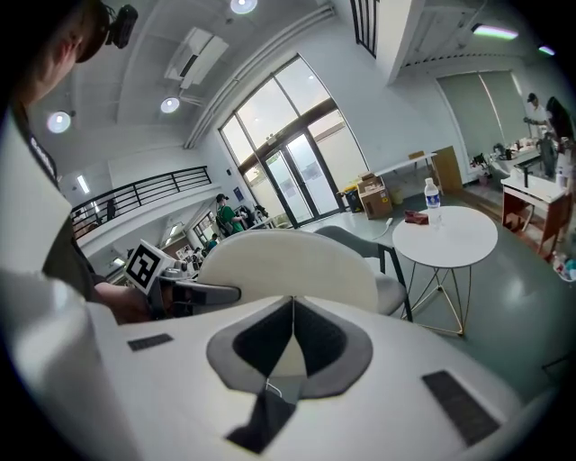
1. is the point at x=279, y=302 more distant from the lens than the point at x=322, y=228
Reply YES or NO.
NO.
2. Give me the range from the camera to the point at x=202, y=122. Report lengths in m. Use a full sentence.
From where the picture was taken, the point at x=202, y=122 is about 3.2 m away.
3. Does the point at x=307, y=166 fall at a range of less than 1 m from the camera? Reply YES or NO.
NO.
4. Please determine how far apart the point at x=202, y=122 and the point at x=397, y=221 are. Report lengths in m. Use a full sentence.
A string stretched from the point at x=202, y=122 to the point at x=397, y=221 would measure 5.9 m.
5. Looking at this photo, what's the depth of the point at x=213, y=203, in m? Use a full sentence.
Along the camera's viewing axis, the point at x=213, y=203 is 4.8 m out.
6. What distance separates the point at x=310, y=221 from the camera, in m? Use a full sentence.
In camera coordinates, the point at x=310, y=221 has a depth of 4.0 m.
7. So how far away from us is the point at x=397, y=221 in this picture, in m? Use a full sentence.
The z-distance from the camera to the point at x=397, y=221 is 1.8 m.
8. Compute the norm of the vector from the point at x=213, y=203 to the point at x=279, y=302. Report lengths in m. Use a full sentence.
The segment joining the point at x=213, y=203 and the point at x=279, y=302 has a length of 5.7 m.
